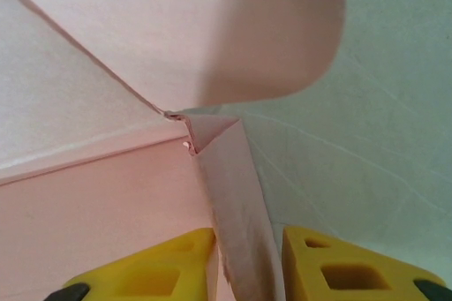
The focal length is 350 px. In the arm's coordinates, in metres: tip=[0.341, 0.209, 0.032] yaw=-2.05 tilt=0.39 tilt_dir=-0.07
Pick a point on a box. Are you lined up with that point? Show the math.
Box: pixel (116, 17)
Where the gripper would land: (249, 246)
Offset right in the picture ~ -0.045 m
Offset up in the picture ~ 0.065 m
Picture right, in the arm's axes = (cos(yaw), sin(yaw)) = (cos(-2.05), sin(-2.05)) = (-0.461, -0.887)
Picture up, in the arm's axes = (-sin(yaw), cos(yaw)) = (0.887, -0.461)
Move = offset right * picture right + offset up * picture up = -0.045 * (-0.461, -0.887) + 0.065 * (0.887, -0.461) = (0.078, 0.010) m
Goal = tip + move = (0.341, 0.209) + (0.078, 0.010) = (0.419, 0.219) m
Length of the move = sqrt(0.078**2 + 0.010**2) = 0.079 m
Lined up (within 0.02 m)? 0.079 >= 0.02, so no
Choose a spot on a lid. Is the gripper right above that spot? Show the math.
Lid: pixel (207, 3)
Where the gripper would land: (249, 246)
Offset right in the picture ~ -0.014 m
Offset up in the picture ~ 0.067 m
Picture right, in the arm's axes = (cos(yaw), sin(yaw)) = (cos(-2.05), sin(-2.05)) = (-0.461, -0.887)
Picture up, in the arm's axes = (-sin(yaw), cos(yaw)) = (0.887, -0.461)
Move = offset right * picture right + offset up * picture up = -0.014 * (-0.461, -0.887) + 0.067 * (0.887, -0.461) = (0.066, -0.018) m
Goal = tip + move = (0.341, 0.209) + (0.066, -0.018) = (0.407, 0.191) m
Length of the move = sqrt(0.066**2 + (-0.018)**2) = 0.068 m
Lined up (within 0.02 m)? 0.068 >= 0.02, so no
